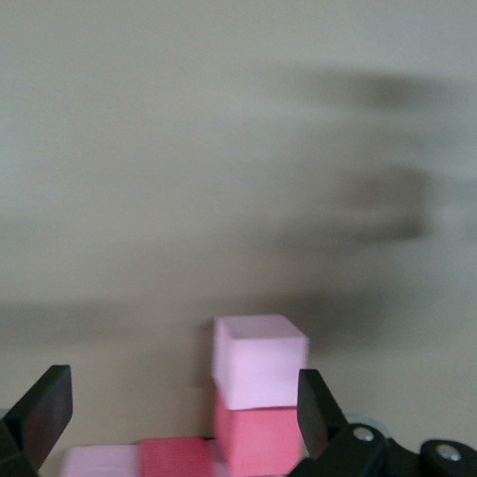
Q: Is the pixel column number of the pale pink block at (92, 461) lower than that of the image's centre column?
A) no
B) yes
A: B
Q: To shift a zoomed-in viewing window from the pink cube at (179, 456) over to the pale pink block at (92, 461), would the window move right or left?
A) left
B) right
A: A
